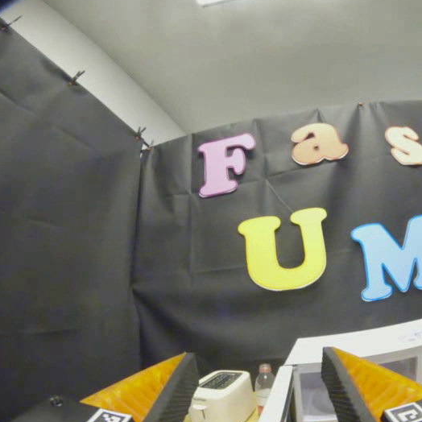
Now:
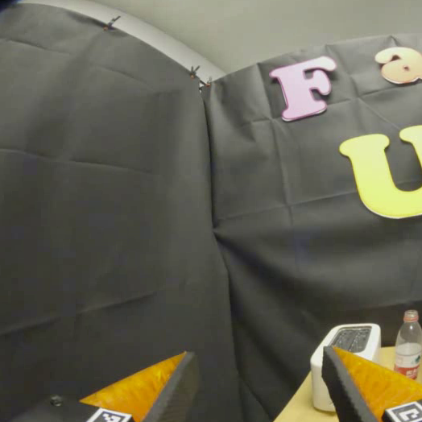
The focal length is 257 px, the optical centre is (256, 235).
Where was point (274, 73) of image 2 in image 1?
[201, 148]
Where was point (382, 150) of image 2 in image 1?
[272, 231]
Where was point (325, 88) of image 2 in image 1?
[240, 167]
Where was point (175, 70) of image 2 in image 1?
[122, 132]
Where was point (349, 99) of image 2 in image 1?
[258, 179]
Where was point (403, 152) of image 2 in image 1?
[290, 233]
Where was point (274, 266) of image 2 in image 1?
[175, 320]
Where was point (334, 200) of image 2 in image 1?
[228, 271]
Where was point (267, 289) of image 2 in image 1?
[170, 337]
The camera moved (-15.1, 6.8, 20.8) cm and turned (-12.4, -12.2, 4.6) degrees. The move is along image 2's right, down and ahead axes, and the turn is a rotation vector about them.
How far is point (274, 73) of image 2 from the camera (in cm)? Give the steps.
Same point in image 1: (201, 148)
Lens distortion: too large to triangulate
Depth by eye ≈ 97.0 cm
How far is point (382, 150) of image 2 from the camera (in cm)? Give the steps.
Same point in image 1: (272, 231)
Lens distortion: too large to triangulate
Depth by eye ≈ 74.3 cm
